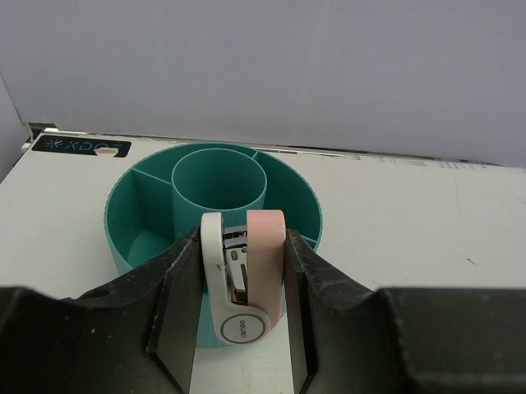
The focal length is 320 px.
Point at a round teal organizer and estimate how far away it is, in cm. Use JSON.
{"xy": [159, 199], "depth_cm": 24.0}
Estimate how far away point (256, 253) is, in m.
0.129
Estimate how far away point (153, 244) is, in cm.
27.3
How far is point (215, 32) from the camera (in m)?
0.375
